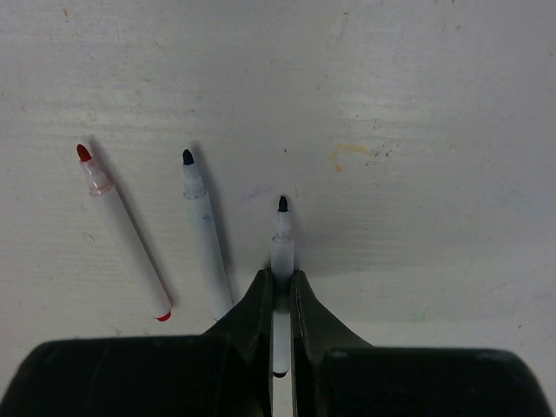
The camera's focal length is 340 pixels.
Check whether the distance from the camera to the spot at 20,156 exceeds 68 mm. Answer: Yes
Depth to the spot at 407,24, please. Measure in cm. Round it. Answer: Estimated at 9 cm.
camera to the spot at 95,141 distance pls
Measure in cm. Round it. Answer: The depth is 11 cm.
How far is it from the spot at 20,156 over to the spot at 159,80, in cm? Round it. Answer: Roughly 6 cm.
